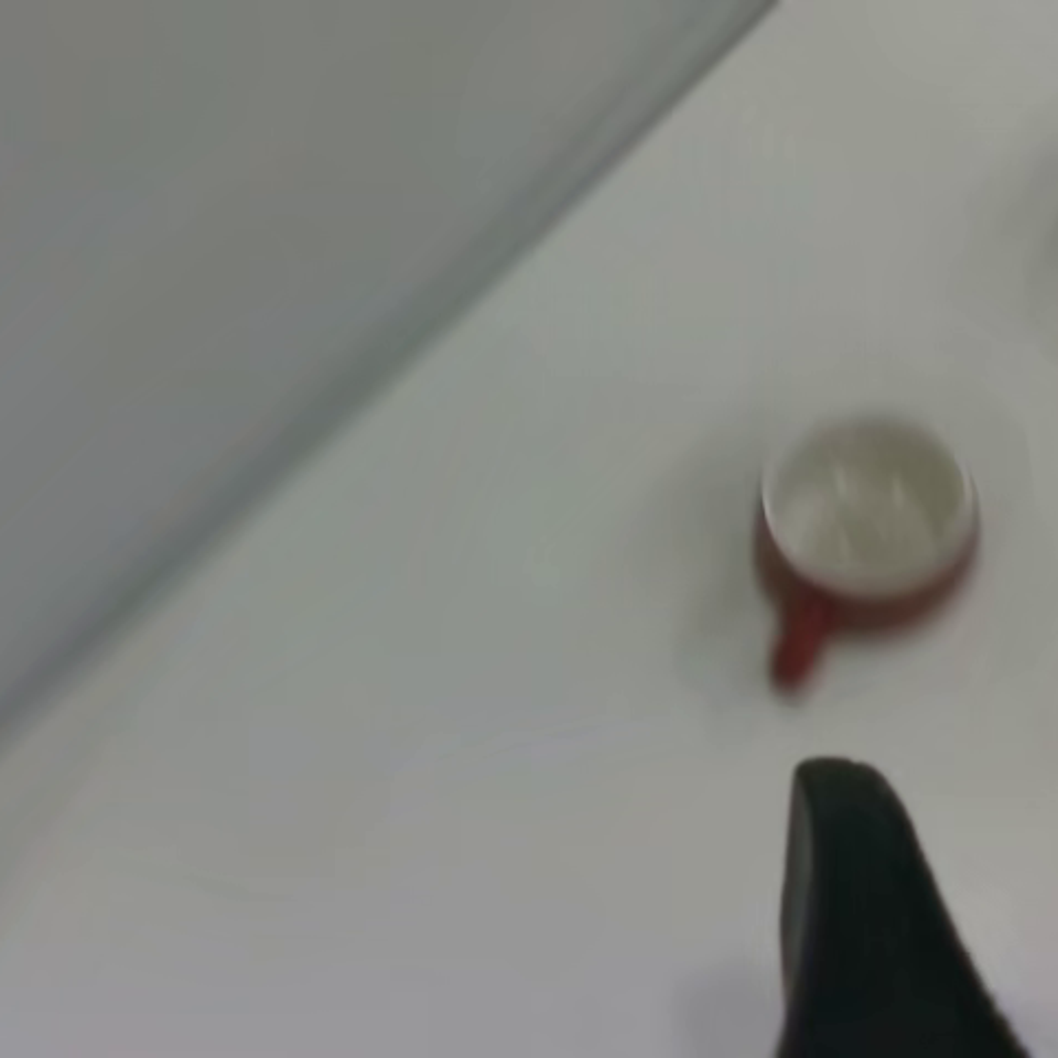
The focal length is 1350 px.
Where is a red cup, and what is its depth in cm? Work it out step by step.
Pixel: (867, 523)
Endpoints: (761, 581), (964, 470)
Span in the image = sqrt((964 - 761)^2 + (581 - 470)^2) = 231 px
Physical span ≈ 10.0 cm
Depth = focal length * physical span / span in the image = 1350 * 10.0 / 231 = 58.4 cm
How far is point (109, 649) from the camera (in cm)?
68.8
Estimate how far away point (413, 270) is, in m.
0.708
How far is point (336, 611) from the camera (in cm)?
66.7
